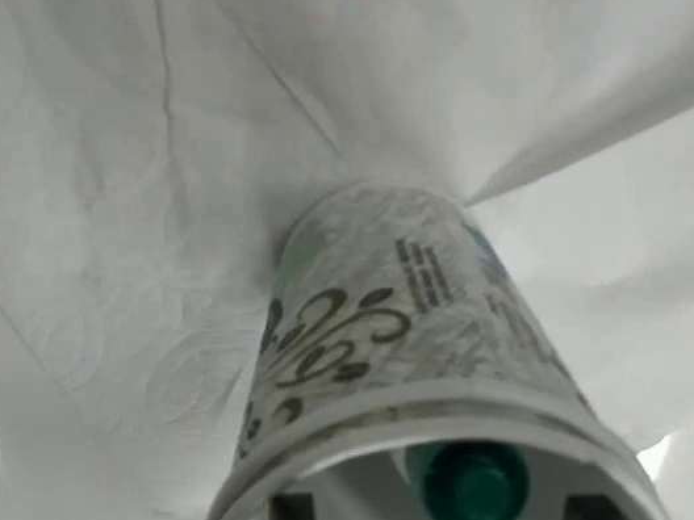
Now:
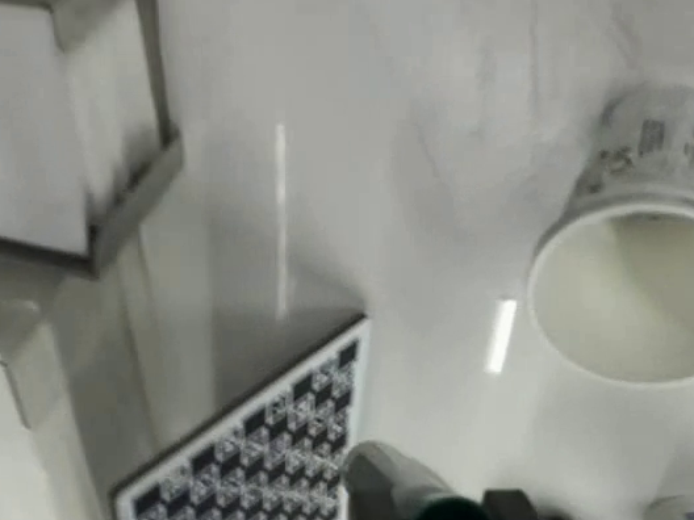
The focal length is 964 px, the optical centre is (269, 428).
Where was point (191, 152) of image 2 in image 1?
out of view
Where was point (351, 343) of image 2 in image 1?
out of view
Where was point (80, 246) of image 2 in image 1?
out of view
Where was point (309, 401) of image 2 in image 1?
out of view
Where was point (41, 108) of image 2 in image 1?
out of view
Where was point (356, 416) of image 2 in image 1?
out of view
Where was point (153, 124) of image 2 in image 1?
out of view
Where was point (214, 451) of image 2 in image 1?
out of view
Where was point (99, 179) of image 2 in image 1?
out of view
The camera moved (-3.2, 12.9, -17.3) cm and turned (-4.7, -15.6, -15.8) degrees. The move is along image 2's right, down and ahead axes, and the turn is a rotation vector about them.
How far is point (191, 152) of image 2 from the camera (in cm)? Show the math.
In image 1: out of view, so can't triangulate
Depth by eye ≈ 54.6 cm
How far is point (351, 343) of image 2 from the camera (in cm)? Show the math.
In image 1: out of view, so can't triangulate
Depth by eye ≈ 58.1 cm
